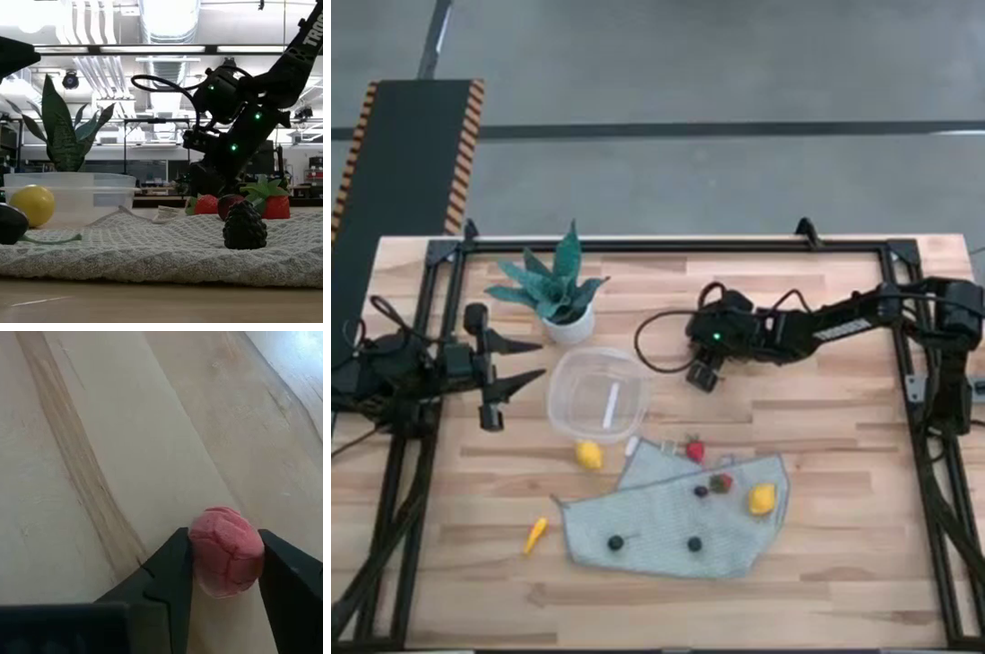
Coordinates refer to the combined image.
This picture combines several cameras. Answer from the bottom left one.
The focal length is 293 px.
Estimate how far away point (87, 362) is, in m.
0.131
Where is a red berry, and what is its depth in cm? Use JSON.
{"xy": [224, 551], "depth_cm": 8.8}
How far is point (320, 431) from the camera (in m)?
0.138
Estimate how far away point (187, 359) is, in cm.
14.1
